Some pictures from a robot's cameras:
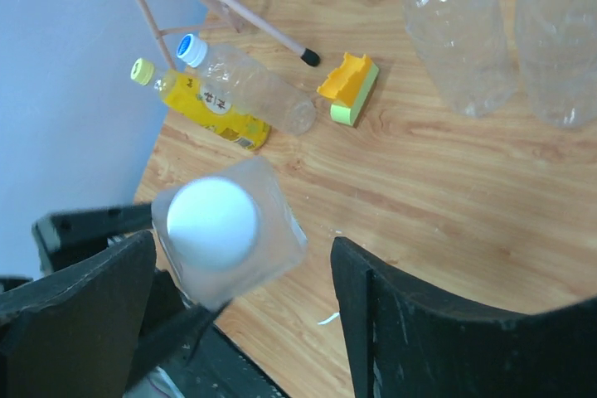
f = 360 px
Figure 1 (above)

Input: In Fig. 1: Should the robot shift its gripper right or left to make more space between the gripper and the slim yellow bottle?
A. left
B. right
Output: B. right
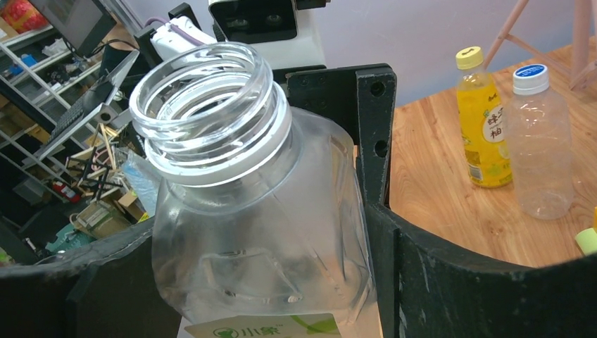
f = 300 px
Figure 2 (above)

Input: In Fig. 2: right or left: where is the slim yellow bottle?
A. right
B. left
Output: A. right
